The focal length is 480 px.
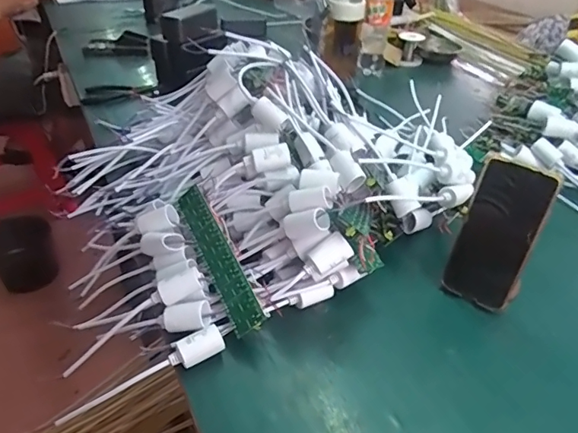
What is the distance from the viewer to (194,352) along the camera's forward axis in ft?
1.570

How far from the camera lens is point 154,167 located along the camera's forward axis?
2.257 feet

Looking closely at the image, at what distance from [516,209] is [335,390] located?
27.1cm

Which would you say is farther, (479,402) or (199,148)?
(199,148)

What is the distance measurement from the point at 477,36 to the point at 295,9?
594mm

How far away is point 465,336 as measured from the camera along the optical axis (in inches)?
20.87

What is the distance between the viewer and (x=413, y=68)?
3.852 feet

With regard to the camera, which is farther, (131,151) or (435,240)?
(131,151)

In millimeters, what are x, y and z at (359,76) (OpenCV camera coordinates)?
(164, -329, 1136)

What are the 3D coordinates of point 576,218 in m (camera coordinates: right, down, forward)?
(0.416, 0.003, 0.704)

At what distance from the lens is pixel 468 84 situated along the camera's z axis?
1.148 meters

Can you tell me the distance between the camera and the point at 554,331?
53.5cm

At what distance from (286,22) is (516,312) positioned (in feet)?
3.792

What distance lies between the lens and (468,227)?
1.807 feet

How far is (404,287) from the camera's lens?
582mm

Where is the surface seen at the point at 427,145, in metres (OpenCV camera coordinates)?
(0.202, -0.104, 0.709)

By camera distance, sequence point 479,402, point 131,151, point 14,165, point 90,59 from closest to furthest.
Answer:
point 479,402, point 131,151, point 90,59, point 14,165

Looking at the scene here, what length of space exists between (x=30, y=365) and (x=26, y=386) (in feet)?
0.209

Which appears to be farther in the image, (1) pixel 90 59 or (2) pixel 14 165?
(2) pixel 14 165

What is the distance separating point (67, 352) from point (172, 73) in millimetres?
922

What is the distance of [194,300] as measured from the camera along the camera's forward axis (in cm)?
50.9

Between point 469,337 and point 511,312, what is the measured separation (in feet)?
0.207

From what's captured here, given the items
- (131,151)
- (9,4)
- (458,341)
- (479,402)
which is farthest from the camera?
(9,4)
